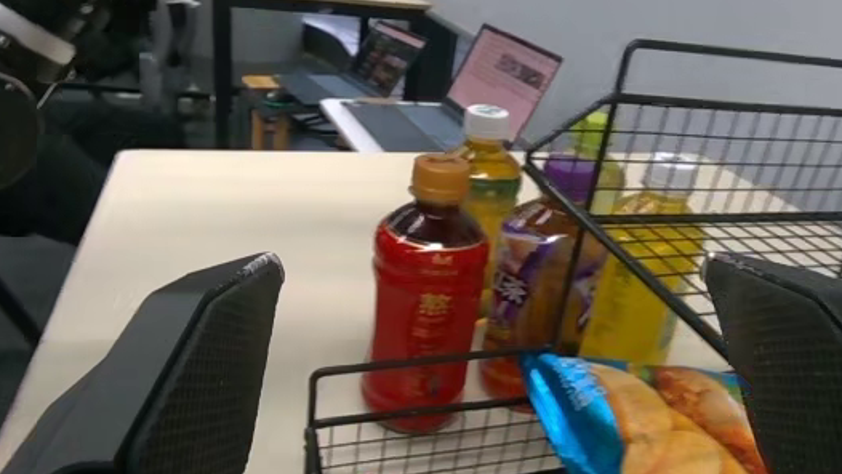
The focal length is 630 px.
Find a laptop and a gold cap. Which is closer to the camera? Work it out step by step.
Laptop: pixel (508, 74), depth ≈ 130.6 cm
Gold cap: pixel (437, 178), depth ≈ 31.8 cm
Compare the depths: 31.8 < 130.6
Closer: gold cap
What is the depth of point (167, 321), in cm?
7.0
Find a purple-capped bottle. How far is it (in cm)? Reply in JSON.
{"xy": [540, 231], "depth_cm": 35.5}
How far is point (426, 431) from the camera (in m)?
0.348
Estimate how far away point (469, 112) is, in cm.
40.6
